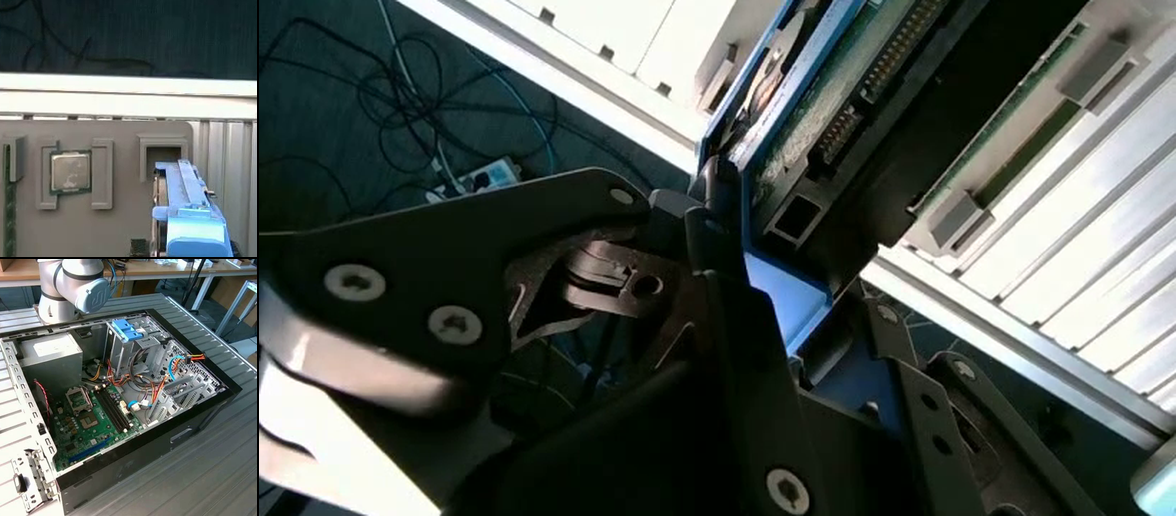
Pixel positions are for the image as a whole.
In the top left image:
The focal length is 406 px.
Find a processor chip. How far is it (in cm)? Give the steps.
Pixel: (70, 173)
Opposite edges: (70, 151), (70, 191)
Span in the image = 191 − 151 = 40 px
Real span ≈ 3.5 cm
Depth = focal length × real span ÷ span in the image = 406 × 3.5 ÷ 40 = 35.5 cm
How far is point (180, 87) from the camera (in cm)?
37.3
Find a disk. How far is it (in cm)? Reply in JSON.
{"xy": [191, 244], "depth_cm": 12.4}
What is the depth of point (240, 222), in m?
0.374
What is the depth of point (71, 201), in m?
0.357
